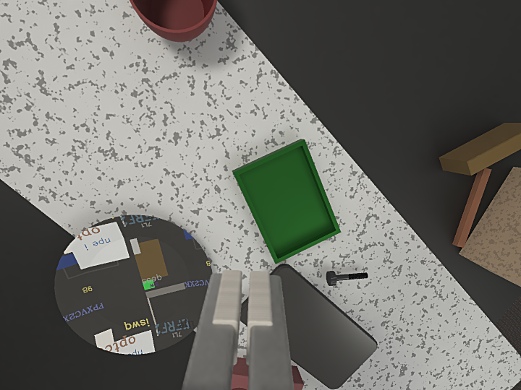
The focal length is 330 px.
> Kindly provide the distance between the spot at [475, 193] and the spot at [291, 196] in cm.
roughly 19 cm
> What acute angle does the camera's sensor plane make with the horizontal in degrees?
roughly 16 degrees
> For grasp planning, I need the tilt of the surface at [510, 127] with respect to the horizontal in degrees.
roughly 90 degrees
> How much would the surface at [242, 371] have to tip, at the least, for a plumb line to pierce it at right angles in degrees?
roughly 89 degrees
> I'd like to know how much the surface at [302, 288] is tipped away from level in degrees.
roughly 0 degrees
